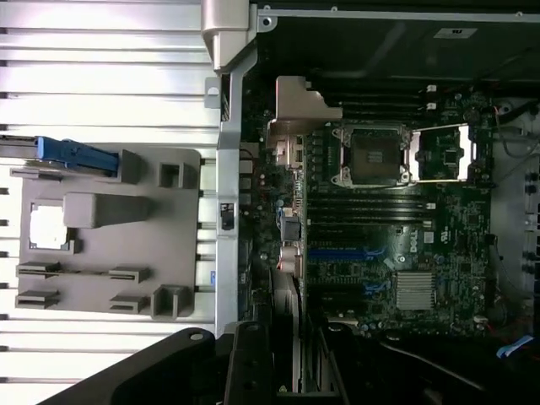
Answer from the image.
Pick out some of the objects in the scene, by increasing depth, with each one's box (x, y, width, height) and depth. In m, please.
silver heat sink: [397, 272, 38, 38]; 0.390 m
green computer motherboard: [304, 94, 190, 242]; 0.394 m

